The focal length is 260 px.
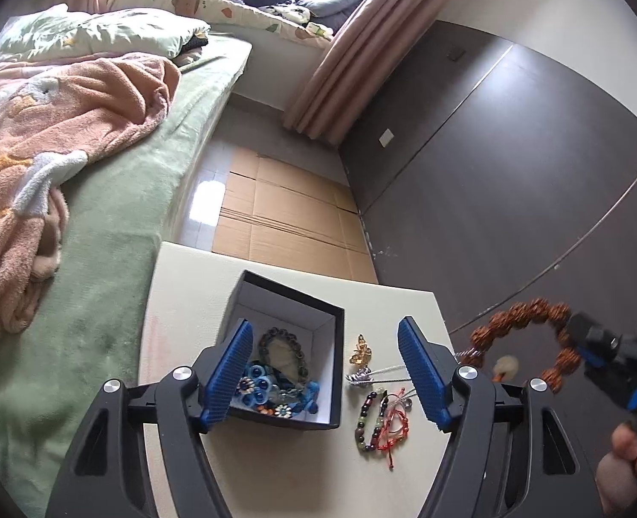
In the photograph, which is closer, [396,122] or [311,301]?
[311,301]

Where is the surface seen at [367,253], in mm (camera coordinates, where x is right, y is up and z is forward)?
(232, 25, 1222)

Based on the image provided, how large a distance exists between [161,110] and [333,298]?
0.43 meters

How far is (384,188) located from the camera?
4.036ft

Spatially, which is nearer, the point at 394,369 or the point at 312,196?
the point at 394,369

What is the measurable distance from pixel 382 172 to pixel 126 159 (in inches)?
47.26

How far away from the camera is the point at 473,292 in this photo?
2.369ft

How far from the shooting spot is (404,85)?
121.6 centimetres

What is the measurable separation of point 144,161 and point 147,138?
0.07 metres

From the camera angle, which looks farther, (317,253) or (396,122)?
(396,122)

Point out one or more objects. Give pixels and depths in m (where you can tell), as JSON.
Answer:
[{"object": "chain", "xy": [360, 377]}, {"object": "gold pendant", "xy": [360, 352], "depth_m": 0.301}, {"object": "dark panelled wall", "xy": [494, 173], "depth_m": 0.708}, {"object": "green sheet", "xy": [132, 236], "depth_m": 0.239}, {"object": "cream table", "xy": [281, 471], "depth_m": 0.179}, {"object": "multicoloured bead bracelet", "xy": [369, 420]}]

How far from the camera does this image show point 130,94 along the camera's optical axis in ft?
0.92

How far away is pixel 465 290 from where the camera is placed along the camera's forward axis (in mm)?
749

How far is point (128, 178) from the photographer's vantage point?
27.3 cm

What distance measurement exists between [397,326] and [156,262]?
32.6cm

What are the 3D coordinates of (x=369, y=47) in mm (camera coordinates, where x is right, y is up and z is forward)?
(274, 1176, 1084)

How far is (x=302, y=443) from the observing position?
0.676ft

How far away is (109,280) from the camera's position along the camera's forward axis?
0.655 feet
